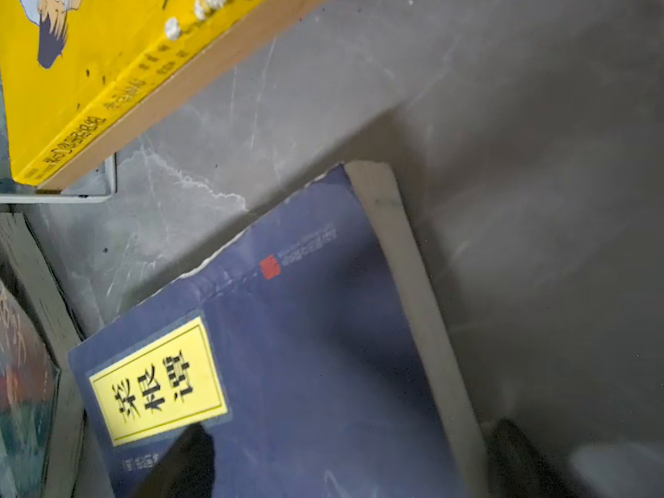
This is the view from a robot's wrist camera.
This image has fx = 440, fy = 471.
From the fingertips, the distance to the yellow title label seen at [161, 381] comes to 9.2 cm.
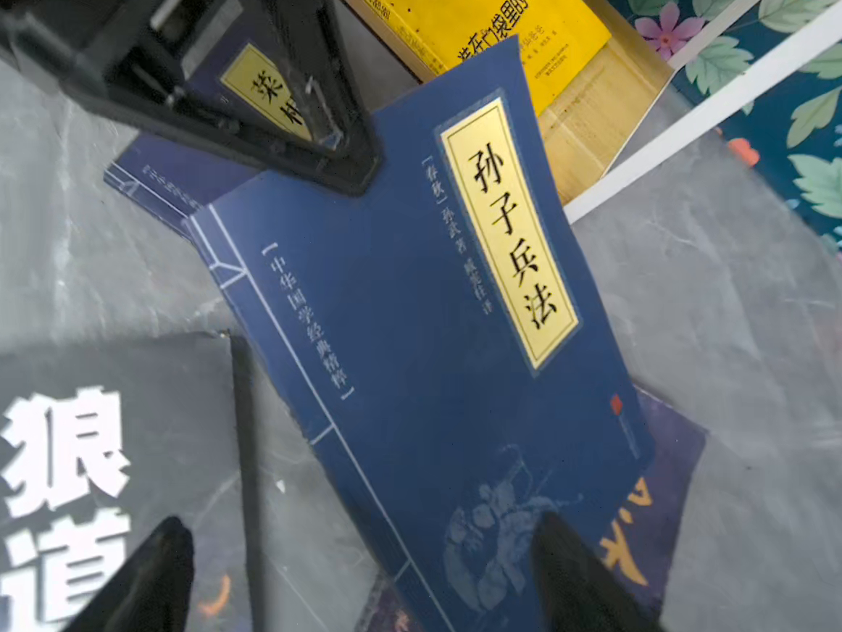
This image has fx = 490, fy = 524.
From the fingertips, the distance to the yellow label seen at [511, 234] comes to 12.1 cm.
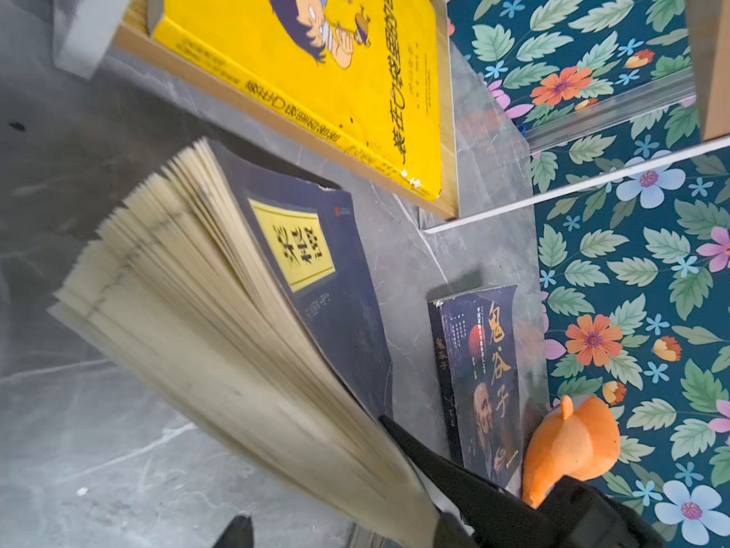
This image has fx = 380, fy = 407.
From the fingertips, the distance to the yellow label seen at [296, 253] comes to 12.6 cm.
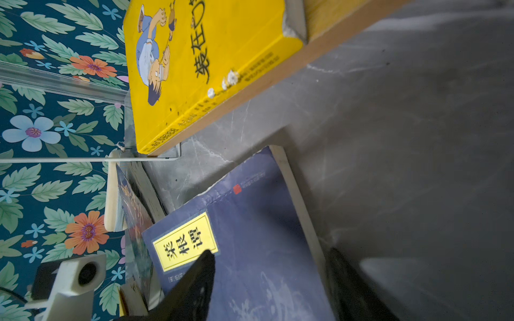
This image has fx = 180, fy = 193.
From the fingertips, the distance to the navy book seen at [250, 236] comes to 2.7 cm.
